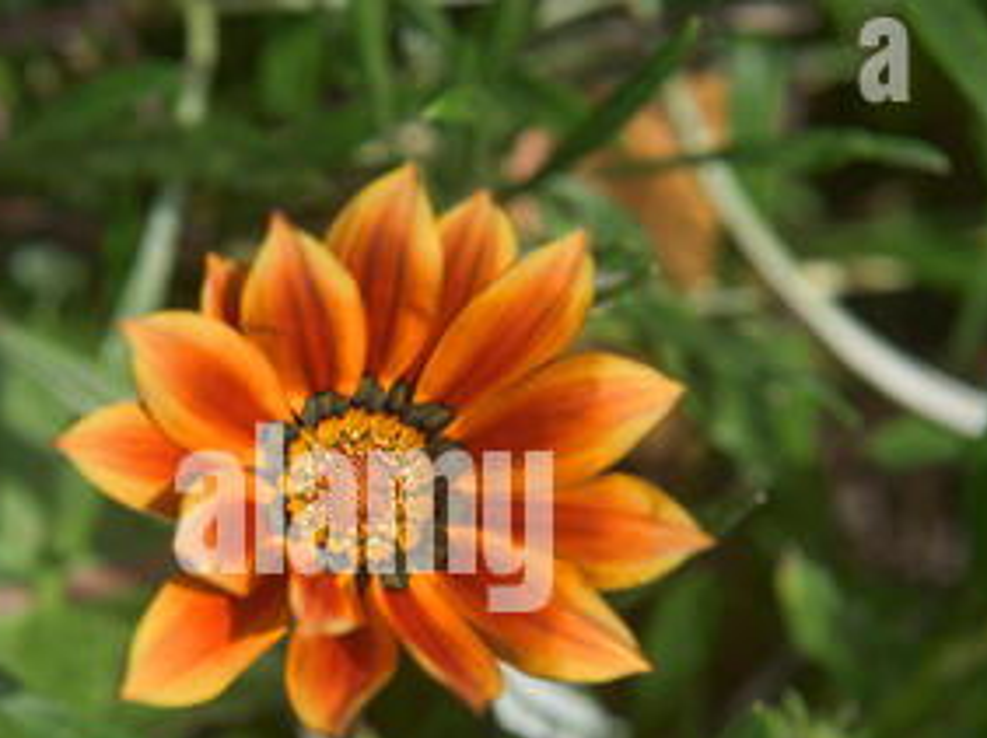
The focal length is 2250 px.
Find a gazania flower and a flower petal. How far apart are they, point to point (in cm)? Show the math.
Gazania flower: at (390, 393), depth ≈ 25.8 cm
Flower petal: at (572, 414), depth ≈ 24.1 cm
Offset across the image ≈ 2.0 cm
Depth offset = 25.8 − 24.1 = 1.7 cm
Distance = √(offset across the image² + depth offset²) = √(2.0² + 1.7²) = 2.6 cm
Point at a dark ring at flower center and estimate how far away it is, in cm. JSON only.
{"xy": [369, 480], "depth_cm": 25.6}
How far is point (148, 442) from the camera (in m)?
0.236
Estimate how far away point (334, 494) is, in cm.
25.4
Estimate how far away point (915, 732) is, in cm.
32.7
